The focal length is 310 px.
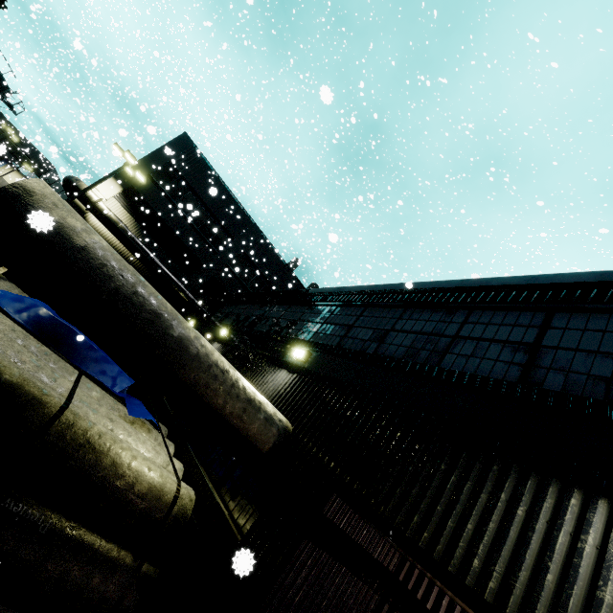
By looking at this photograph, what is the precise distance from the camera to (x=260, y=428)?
5.13 metres

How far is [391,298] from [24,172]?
7409 centimetres

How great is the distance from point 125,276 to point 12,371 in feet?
6.80

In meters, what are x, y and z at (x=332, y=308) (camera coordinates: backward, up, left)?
(-8.87, -0.07, -0.76)

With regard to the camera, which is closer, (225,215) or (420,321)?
(420,321)

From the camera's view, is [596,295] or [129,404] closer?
[596,295]

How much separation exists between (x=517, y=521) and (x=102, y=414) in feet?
21.0

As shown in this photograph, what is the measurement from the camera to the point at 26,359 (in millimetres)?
5090

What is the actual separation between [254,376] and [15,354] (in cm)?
479

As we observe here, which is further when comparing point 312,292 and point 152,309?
point 312,292

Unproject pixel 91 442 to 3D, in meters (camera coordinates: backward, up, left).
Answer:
(-4.59, -2.03, 3.22)

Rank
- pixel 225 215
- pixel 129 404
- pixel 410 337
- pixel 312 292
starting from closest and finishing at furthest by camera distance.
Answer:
1. pixel 410 337
2. pixel 129 404
3. pixel 312 292
4. pixel 225 215

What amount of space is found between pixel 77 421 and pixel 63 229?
2826 millimetres

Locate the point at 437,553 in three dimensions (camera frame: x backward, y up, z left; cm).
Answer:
(-305, -245, -130)

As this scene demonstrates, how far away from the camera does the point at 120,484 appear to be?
467cm

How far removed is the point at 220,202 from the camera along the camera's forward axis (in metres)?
24.1

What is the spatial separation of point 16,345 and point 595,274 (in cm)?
893

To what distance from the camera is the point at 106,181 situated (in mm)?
19891

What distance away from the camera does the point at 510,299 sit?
4.96 m

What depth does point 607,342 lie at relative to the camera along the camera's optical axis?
3.73m

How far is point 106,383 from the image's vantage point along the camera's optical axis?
704 centimetres

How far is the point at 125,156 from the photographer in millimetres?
18453

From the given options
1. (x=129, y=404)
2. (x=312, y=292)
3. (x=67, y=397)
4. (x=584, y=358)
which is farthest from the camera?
(x=312, y=292)
